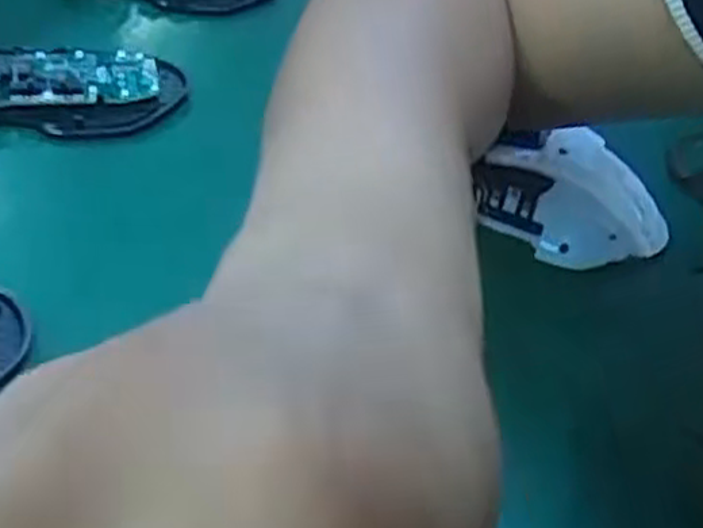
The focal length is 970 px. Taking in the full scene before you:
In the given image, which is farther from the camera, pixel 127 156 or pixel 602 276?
pixel 127 156

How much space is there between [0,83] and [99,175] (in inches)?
2.21

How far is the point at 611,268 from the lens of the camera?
1.260 feet

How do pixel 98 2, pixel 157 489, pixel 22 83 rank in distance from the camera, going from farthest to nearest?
pixel 98 2
pixel 22 83
pixel 157 489

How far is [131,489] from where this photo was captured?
0.320ft

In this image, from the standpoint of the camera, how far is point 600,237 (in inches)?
15.02

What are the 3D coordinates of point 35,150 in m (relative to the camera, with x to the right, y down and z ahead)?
(-0.132, -0.048, 0.405)

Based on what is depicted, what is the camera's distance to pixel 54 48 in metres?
0.452

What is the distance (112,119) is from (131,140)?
1.2 cm

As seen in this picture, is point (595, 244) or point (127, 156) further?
point (127, 156)

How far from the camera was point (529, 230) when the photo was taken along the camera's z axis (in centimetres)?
38.7

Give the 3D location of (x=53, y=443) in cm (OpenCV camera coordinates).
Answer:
(-3.0, 1.8, 10.0)

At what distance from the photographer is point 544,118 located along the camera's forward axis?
1.105 ft

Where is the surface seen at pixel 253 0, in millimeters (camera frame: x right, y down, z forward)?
(-54, -145, 524)

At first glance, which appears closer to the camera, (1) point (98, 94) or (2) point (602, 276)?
(2) point (602, 276)

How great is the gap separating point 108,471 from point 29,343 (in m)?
0.227

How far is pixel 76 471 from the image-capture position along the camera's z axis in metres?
0.098

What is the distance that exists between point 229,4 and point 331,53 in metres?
0.214

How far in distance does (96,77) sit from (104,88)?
10 mm

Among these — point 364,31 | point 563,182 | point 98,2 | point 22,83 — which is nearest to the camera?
point 364,31

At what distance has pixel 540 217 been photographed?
0.379 meters

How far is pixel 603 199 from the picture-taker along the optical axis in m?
0.378

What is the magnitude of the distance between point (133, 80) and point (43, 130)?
50mm
